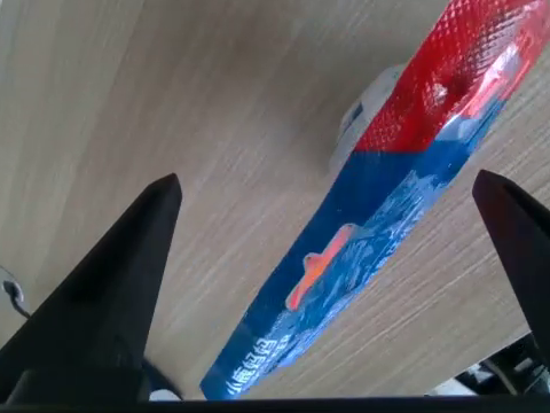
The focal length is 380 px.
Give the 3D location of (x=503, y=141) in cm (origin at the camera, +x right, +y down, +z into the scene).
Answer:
(13.5, -3.8, 21.1)

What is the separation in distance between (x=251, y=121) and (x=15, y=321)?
424 mm

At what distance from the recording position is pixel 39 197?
1.246 feet

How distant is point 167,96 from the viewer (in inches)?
11.16

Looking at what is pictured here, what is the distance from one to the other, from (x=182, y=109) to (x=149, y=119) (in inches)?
1.31

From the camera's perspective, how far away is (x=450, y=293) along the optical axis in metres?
0.25

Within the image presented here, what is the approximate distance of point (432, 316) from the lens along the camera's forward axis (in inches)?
10.45

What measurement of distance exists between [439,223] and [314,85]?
0.401 ft

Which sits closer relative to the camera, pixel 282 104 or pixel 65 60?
pixel 282 104

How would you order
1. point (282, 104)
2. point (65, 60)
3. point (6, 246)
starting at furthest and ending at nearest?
1. point (6, 246)
2. point (65, 60)
3. point (282, 104)

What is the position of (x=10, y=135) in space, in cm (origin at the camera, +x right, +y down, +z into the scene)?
(-25.2, -6.8, 36.5)

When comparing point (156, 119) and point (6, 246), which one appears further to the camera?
point (6, 246)

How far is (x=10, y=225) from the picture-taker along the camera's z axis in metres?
0.41

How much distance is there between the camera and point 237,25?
0.24 m

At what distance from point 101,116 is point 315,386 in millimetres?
296

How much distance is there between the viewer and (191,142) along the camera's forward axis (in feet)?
0.95

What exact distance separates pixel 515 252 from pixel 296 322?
63mm

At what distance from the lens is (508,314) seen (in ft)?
0.81

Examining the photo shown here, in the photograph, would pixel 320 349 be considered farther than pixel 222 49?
Yes

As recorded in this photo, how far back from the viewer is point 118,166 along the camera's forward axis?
1.068ft

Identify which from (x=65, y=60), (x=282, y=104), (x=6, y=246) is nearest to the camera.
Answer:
(x=282, y=104)

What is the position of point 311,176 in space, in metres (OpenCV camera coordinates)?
(0.026, -0.022, 0.261)

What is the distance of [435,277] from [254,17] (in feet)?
0.70
